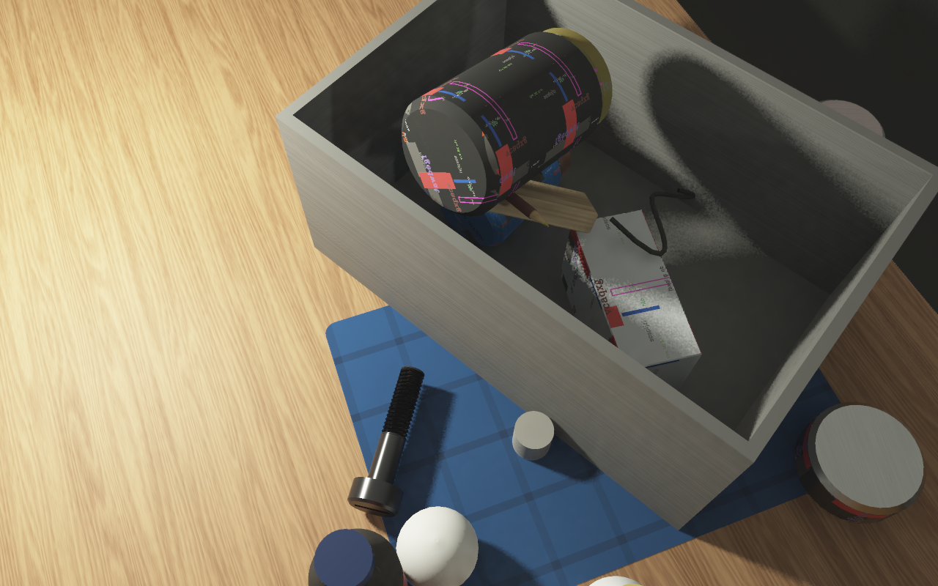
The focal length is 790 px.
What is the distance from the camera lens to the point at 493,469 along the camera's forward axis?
60.0cm

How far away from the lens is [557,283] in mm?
676

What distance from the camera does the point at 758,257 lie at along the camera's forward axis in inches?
27.24

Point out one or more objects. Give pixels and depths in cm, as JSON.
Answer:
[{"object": "bolt", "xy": [388, 451], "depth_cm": 57.6}]

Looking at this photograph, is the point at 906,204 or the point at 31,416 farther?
the point at 31,416

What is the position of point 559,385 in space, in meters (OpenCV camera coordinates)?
(0.062, 0.064, 0.540)

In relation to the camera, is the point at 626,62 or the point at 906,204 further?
the point at 626,62

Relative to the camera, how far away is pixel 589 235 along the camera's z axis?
0.61 meters

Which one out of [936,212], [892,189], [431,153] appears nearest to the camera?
[431,153]

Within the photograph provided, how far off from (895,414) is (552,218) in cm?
31.9

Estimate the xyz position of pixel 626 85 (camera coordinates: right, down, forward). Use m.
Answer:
(0.133, -0.175, 0.664)

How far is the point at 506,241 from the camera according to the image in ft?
2.29

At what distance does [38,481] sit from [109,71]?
0.42 meters

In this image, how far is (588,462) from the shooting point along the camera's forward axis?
604mm

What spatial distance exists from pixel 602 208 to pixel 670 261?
0.08 m

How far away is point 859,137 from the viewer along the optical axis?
1.794 ft

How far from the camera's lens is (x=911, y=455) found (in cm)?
57.3

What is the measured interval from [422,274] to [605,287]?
13.6 centimetres
